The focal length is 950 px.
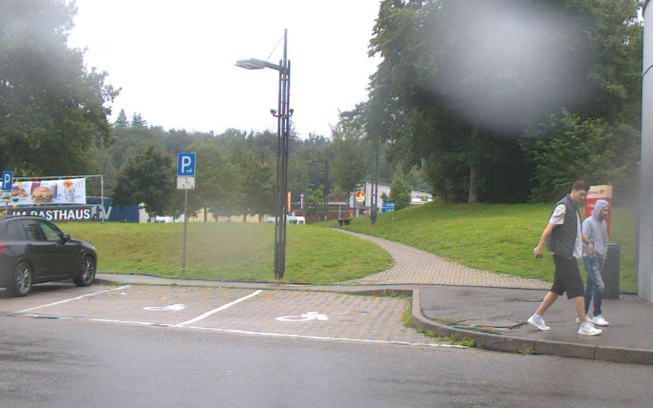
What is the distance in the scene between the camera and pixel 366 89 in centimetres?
4506

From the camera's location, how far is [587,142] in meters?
40.3

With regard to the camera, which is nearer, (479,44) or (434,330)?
(434,330)

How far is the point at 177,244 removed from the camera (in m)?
29.8

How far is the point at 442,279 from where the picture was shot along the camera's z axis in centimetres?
2131

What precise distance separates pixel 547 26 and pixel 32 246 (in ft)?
89.7

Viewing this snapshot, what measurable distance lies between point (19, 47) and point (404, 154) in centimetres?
2187

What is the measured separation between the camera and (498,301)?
16.4 metres

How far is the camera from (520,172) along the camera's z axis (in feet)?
161

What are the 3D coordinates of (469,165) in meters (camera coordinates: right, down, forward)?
(7.10, -1.81, 46.55)

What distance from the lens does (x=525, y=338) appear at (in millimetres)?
11357

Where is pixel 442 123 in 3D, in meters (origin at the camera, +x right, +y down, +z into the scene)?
(6.22, -4.11, 50.69)

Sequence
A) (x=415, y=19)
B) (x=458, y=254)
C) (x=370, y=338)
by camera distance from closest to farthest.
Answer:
(x=370, y=338) < (x=458, y=254) < (x=415, y=19)

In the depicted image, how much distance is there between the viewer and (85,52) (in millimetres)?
63430

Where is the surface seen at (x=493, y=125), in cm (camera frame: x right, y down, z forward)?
(846, -378, 4757)

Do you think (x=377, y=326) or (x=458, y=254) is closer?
(x=377, y=326)

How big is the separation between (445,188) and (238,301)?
36412 mm

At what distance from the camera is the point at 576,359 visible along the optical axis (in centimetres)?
1056

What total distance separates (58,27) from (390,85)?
823 inches

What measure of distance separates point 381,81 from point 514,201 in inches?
392

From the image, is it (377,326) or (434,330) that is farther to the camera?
(377,326)

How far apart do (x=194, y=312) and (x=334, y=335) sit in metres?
4.23

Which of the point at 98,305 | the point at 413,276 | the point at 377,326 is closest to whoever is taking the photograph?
the point at 377,326
